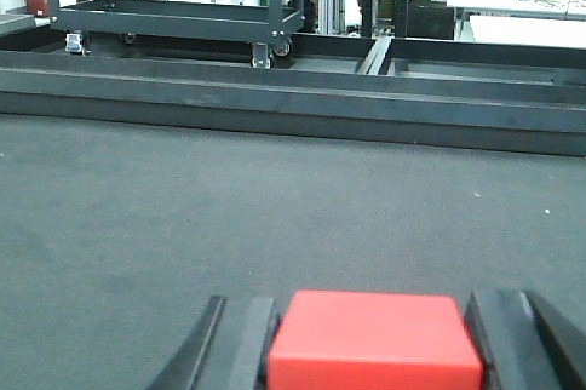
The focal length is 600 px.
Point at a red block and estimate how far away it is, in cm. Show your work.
Position in the image: (374, 372)
Endpoints: (268, 385), (480, 385)
Size in pixels = 480 - 268 = 212 px
Real size ≈ 3.1 cm
Distance from the camera = focal length × real size / size in pixels = 600 × 3.1 / 212 = 8.8 cm
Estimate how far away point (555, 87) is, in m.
1.140
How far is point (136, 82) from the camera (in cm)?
99.5
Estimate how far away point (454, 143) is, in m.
0.971
